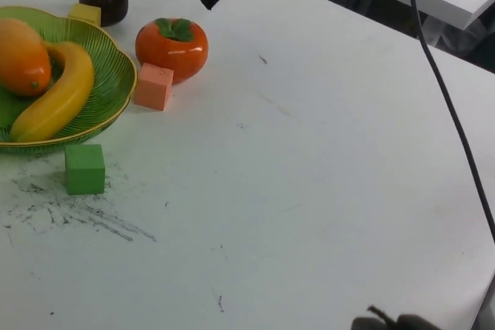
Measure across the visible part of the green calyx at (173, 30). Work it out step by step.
Physical span ≈ 3.6 cm
Edges: (159, 30), (190, 30)
Span in the image = 190 - 159 = 31 px
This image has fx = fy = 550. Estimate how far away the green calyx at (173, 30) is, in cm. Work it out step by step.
Depth = focal length × physical span / span in the image = 550 × 3.6 / 31 = 63.9 cm
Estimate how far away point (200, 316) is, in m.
0.464
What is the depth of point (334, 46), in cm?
77.5
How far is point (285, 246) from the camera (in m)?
0.524
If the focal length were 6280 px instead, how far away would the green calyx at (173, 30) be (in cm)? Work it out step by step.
Depth = focal length × physical span / span in the image = 6280 × 3.6 / 31 = 729.3 cm
